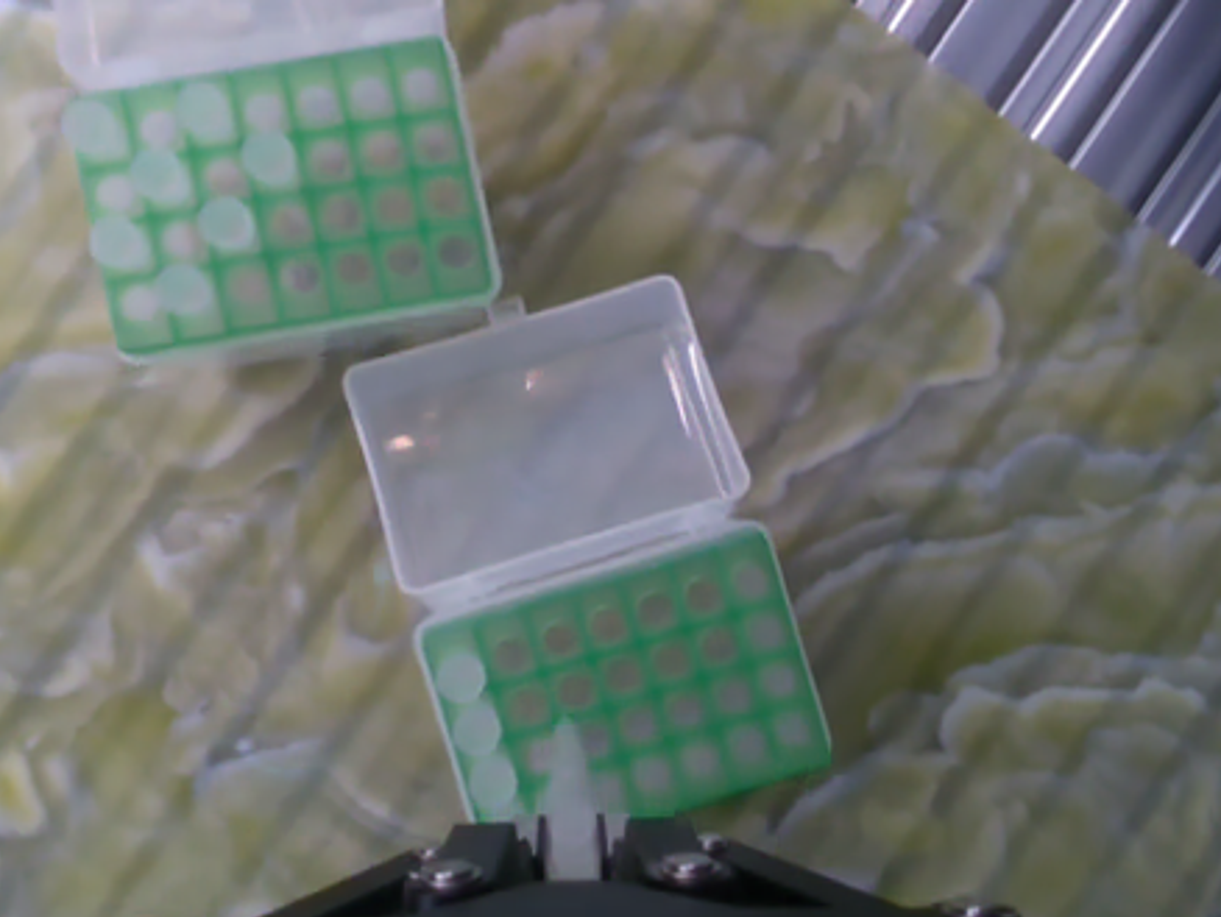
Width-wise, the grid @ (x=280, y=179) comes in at 0.085 meters.
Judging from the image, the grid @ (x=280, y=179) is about 0.120 meters long.
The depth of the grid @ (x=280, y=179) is 0.396 meters.
